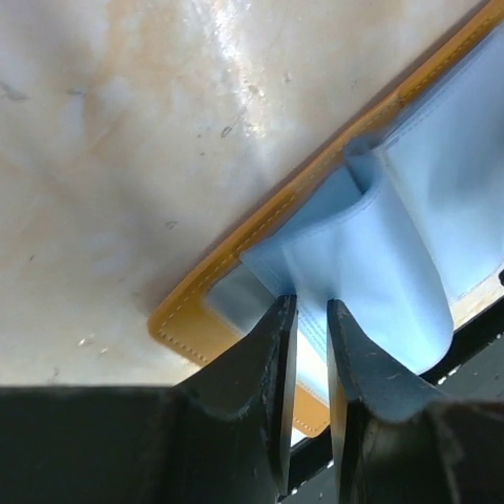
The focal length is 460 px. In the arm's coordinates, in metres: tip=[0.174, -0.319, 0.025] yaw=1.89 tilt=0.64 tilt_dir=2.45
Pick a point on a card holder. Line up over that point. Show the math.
Card holder: at (395, 221)
Where the gripper would land: (308, 310)
Gap right in the image ≈ 0.029 m
Gap up in the image ≈ 0.027 m
Image right, in the arm's axes = (cos(yaw), sin(yaw)) = (cos(1.89), sin(1.89)) = (-0.314, 0.949)
Image up, in the arm's axes = (-sin(yaw), cos(yaw)) = (-0.949, -0.314)
Move = gap right × image right + gap up × image up = 0.029 × (-0.314, 0.949) + 0.027 × (-0.949, -0.314) = (-0.035, 0.019) m
New position = tip + move = (0.174, -0.319) + (-0.035, 0.019) = (0.139, -0.300) m
Length of the move = √((-0.035)² + 0.019²) = 0.040 m
Lined up before the move (within 0.02 m)? 0.040 ≥ 0.02, so no
